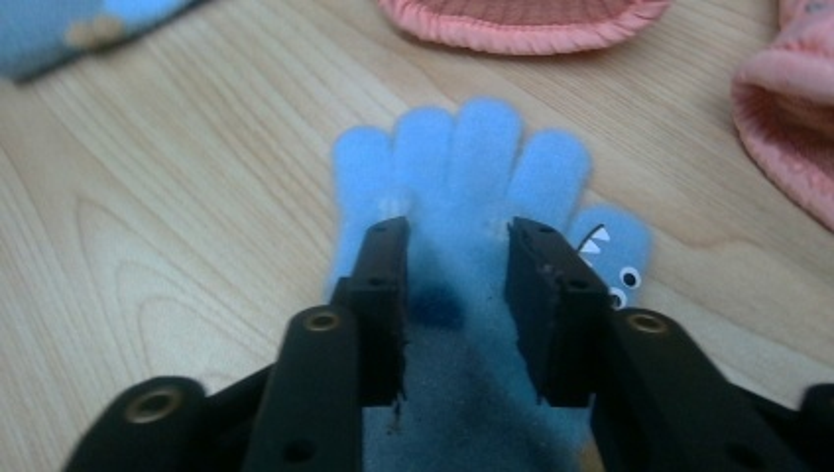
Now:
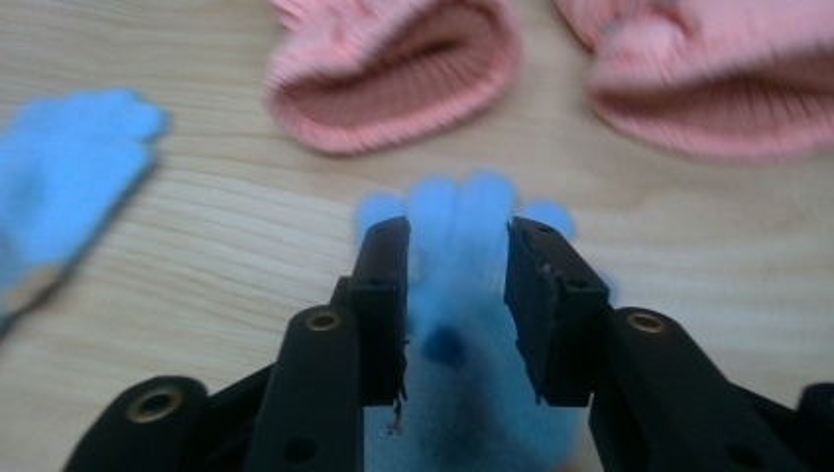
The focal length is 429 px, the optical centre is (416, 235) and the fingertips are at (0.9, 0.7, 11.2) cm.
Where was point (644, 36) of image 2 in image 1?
out of view
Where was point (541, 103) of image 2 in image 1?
[674, 82]
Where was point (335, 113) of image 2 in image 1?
out of view
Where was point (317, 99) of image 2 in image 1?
out of view
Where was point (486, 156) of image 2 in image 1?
[566, 108]
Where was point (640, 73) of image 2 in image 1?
[814, 73]
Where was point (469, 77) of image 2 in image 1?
[593, 7]
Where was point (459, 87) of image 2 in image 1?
[576, 15]
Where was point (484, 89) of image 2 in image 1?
[605, 31]
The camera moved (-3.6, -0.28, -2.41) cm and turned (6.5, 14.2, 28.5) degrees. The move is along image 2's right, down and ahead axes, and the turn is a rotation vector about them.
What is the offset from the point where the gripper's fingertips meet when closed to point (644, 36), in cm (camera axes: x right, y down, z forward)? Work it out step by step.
Match in image 1: out of view, so can't triangulate
Estimated depth: about 14.8 cm
Right of the camera = (x - centre x) * depth / focal length = (644 - 416) * 14.8 / 429 = 7.9 cm
Down from the camera = (y - centre y) * depth / focal length = (36 - 235) * 14.8 / 429 = -6.9 cm
From the fingertips = (right, down, depth) - fingertips = (7.9, -6.9, 14.8) - (0.9, 0.7, 11.2) = (7.0, -7.6, 3.6) cm
Between the fingers? no
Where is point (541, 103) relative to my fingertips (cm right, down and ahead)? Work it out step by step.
Match in image 1: (674, 82)
Lens distortion: small
Without the rotation = (674, 82) rotated by (-6.5, -14.2, -28.5) degrees = (465, 77)
Disparity in x = 465 - 541 = -76 px
Pixels from centre = 465 - 416 = 49 px
Depth = (focal length * move right - pixels from centre * move ahead) / disparity = (429 * (-3.6) - 49 * (-2.41)) / (-76) = (-1544.4 - (-118.09)) / (-76) = -1426.31 / (-76) = 18.8 cm
Right of the camera = (x - centre x) * depth / focal length = (541 - 416) * 18.8 / 429 = 5.5 cm
Down from the camera = (y - centre y) * depth / focal length = (103 - 235) * 18.8 / 429 = -5.8 cm
From the fingertips = (right, down, depth) - fingertips = (5.5, -5.8, 18.8) - (0.9, 0.7, 11.2) = (4.6, -6.5, 7.6) cm
Between the fingers? no
